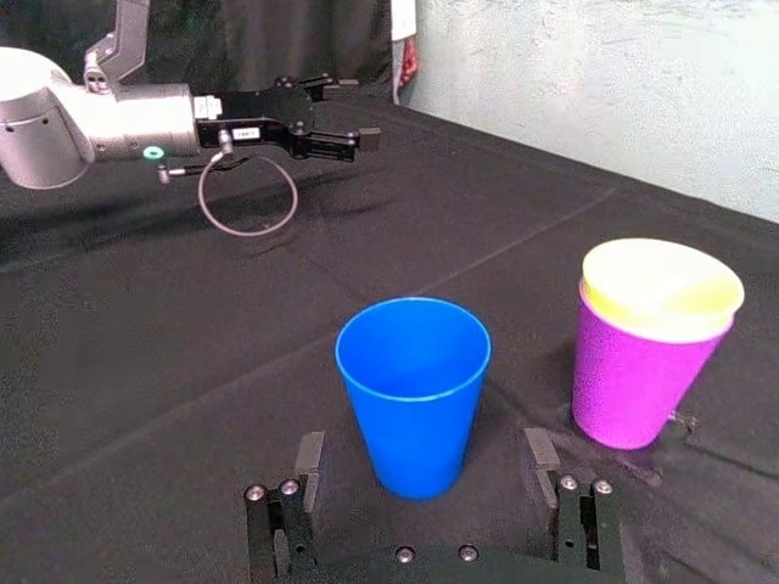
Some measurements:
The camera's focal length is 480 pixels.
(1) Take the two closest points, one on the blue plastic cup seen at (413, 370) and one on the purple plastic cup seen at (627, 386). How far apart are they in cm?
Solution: approx. 4.7 centimeters
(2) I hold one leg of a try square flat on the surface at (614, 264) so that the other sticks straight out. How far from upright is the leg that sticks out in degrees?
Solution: approx. 11°
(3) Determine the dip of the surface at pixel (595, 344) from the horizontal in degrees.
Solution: approx. 83°
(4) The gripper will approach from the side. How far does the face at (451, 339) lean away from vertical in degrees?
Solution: approx. 2°
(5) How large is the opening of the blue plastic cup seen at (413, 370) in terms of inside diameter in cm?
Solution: approx. 6.1 centimeters
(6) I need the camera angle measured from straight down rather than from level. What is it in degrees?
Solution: approx. 55°
